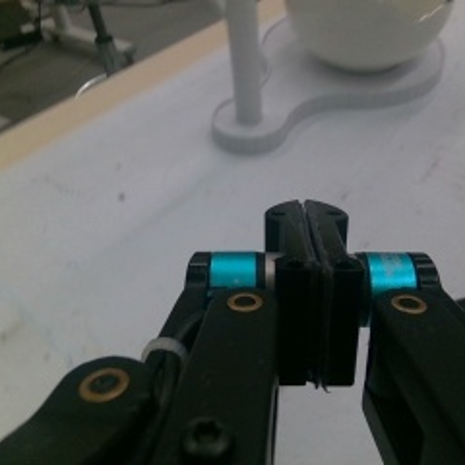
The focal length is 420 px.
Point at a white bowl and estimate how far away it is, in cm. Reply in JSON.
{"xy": [363, 33], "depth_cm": 30.9}
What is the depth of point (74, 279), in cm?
24.3
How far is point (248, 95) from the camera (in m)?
0.301
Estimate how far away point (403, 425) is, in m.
0.073
